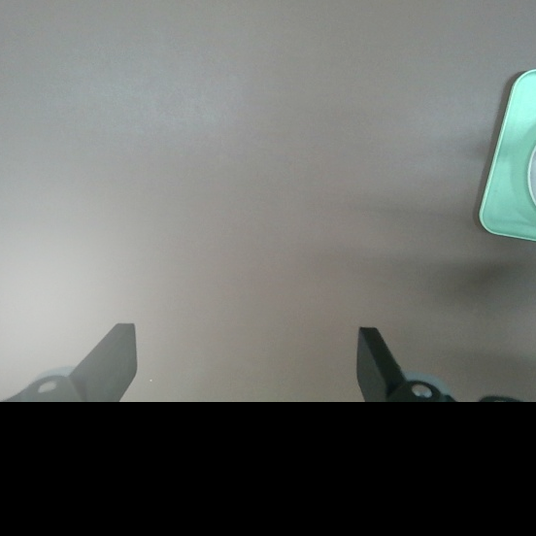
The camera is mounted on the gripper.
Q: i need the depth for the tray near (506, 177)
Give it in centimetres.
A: The tray near (506, 177) sits about 60.1 cm away.
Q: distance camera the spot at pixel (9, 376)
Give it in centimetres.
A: Estimated at 67.1 cm.
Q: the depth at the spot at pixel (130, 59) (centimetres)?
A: That's 58.7 cm.
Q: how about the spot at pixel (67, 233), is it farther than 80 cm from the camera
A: No.
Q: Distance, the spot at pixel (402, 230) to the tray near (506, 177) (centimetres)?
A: Around 18.7 cm, point to point.
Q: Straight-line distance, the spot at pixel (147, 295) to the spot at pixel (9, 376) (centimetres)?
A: About 30.5 cm apart.
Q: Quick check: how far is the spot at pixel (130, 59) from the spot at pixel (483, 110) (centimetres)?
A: Just about 55.4 cm.
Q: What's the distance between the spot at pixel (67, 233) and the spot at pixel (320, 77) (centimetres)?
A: Roughly 48.8 cm in a straight line.
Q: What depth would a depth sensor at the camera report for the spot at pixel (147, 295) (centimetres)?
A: I'd say 64.3 cm.
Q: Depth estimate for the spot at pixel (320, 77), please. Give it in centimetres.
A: Around 58.2 cm.
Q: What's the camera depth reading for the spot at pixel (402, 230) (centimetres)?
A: The depth is 61.1 cm.
